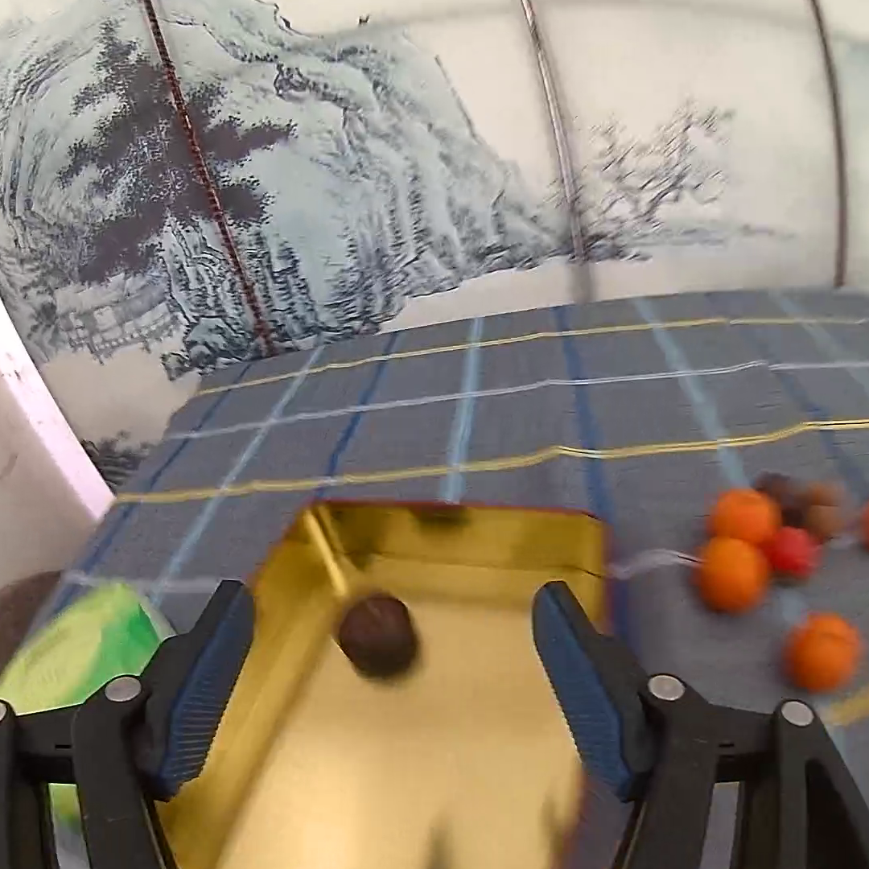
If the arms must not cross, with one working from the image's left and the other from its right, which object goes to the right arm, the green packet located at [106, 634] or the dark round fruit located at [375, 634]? The dark round fruit
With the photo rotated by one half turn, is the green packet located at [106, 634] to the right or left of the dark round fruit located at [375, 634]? Right
